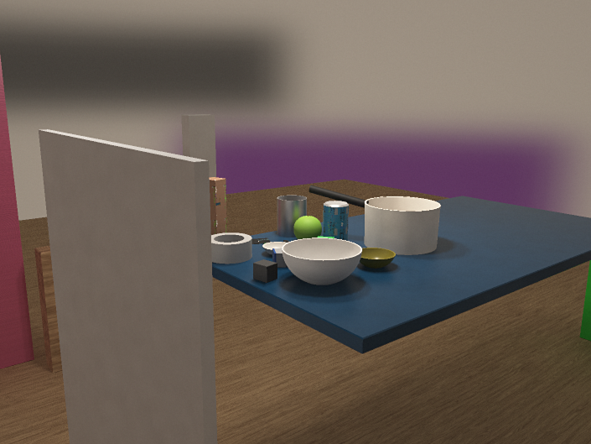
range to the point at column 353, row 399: 2.16 m
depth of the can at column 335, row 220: 1.39 m
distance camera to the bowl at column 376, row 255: 1.33 m
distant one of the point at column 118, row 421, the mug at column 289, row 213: the mug at column 289, row 213
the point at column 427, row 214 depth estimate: 1.37 m
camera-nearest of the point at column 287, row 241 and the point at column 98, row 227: the point at column 98, row 227
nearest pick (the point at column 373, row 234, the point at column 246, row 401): the point at column 373, row 234
